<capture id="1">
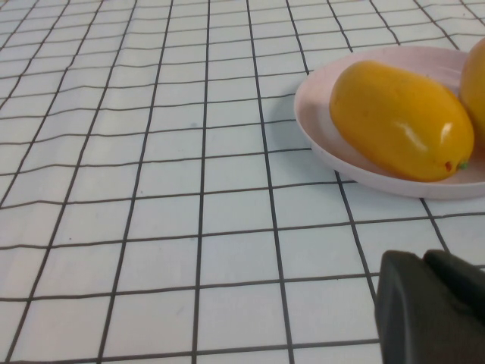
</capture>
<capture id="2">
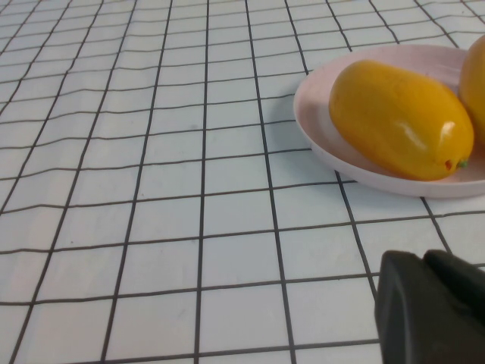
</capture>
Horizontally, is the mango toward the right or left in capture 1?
right
